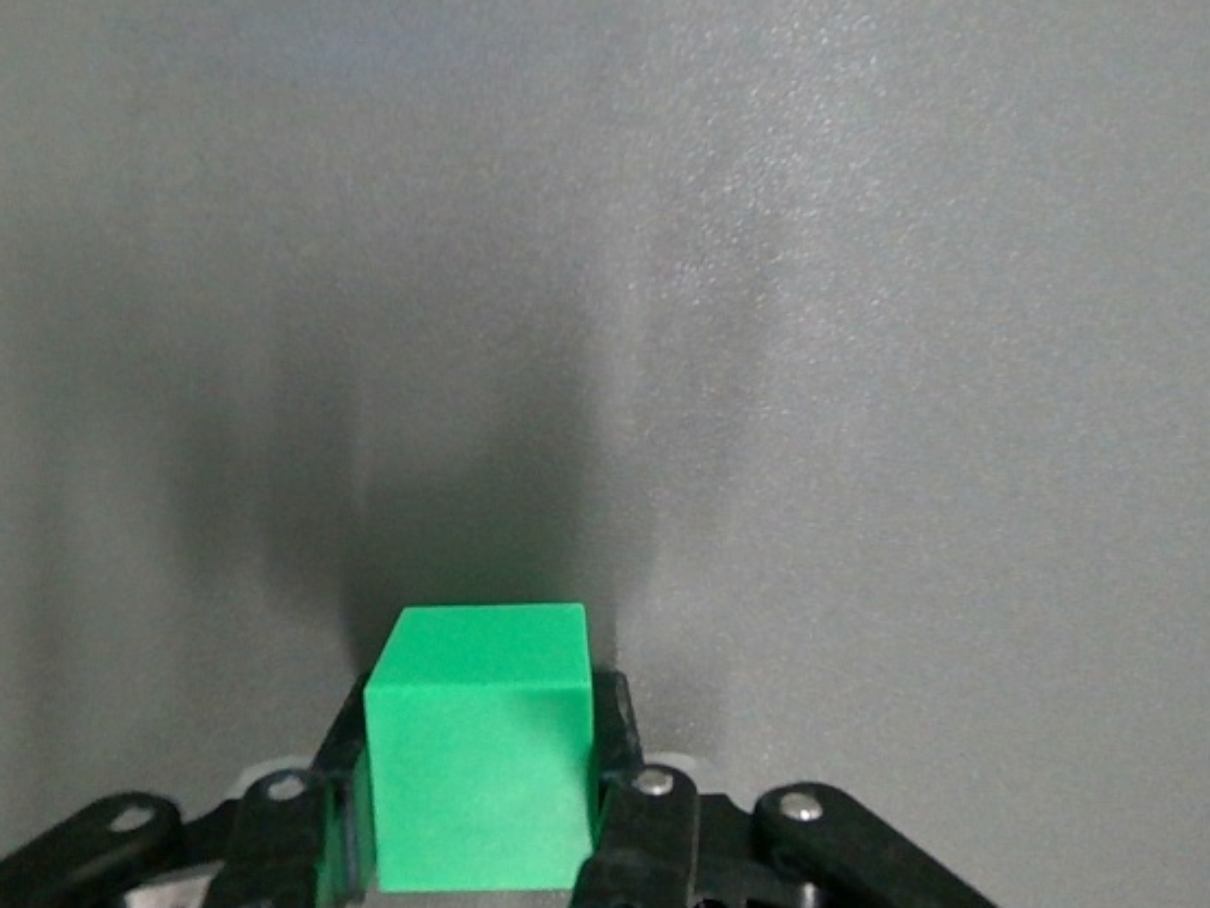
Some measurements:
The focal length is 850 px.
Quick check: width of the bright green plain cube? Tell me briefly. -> Edge to edge, the bright green plain cube spans 33 mm.
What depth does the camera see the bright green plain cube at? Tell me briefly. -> The z-distance from the camera to the bright green plain cube is 125 mm.
